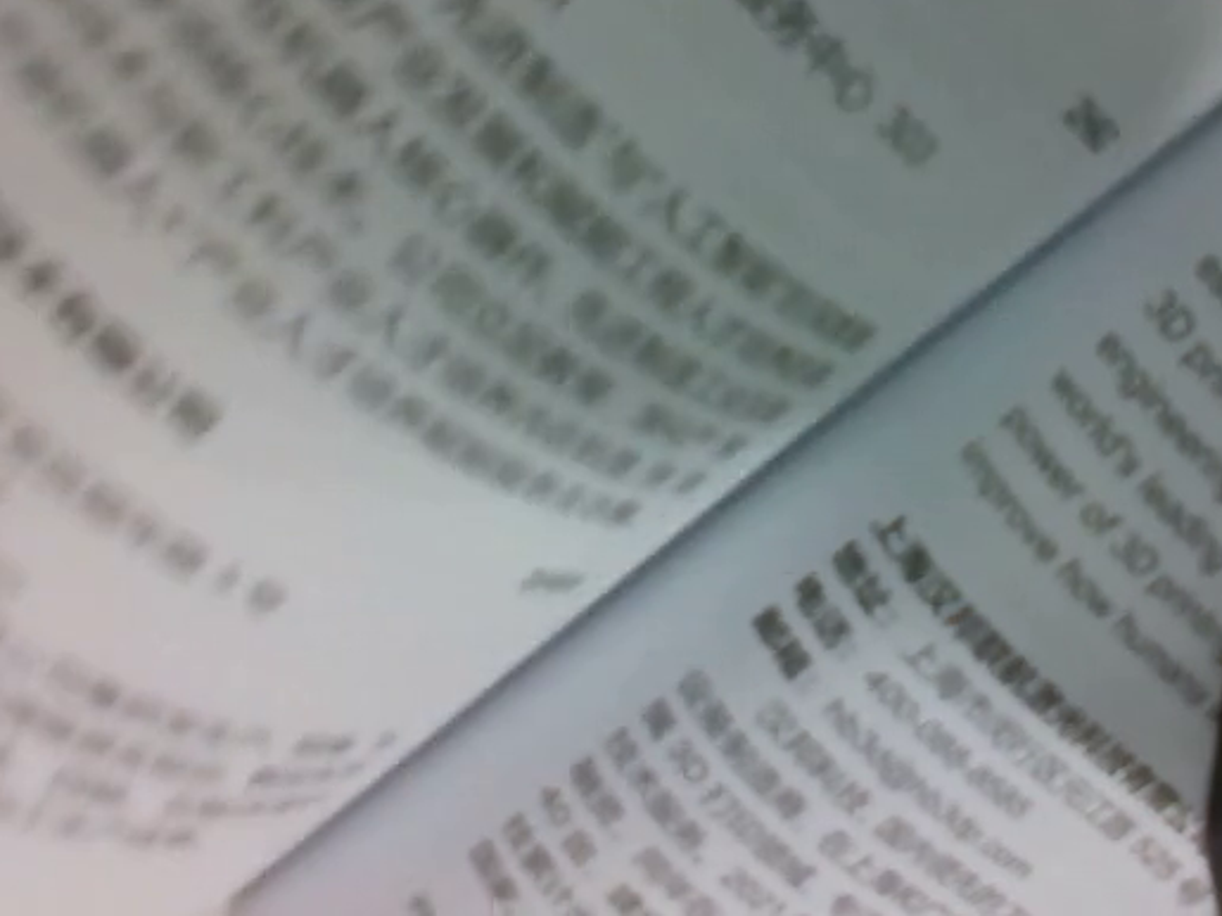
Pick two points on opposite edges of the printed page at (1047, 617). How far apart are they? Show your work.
Actual size ≈ 4.4 cm
Opposite edges: (873, 397), (1200, 811)
Apparent size = √((1200 − 873)² + (811 − 397)²) = 528 px
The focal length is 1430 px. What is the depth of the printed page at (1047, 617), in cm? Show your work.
Depth = focal length × actual size / apparent size = 1430 × 4.4 / 528 = 11.9 cm
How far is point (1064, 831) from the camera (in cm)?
12.1
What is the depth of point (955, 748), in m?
0.120
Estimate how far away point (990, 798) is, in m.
0.121
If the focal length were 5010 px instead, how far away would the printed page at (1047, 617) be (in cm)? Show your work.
Depth = focal length × actual size / apparent size = 5010 × 4.4 / 528 = 41.8 cm
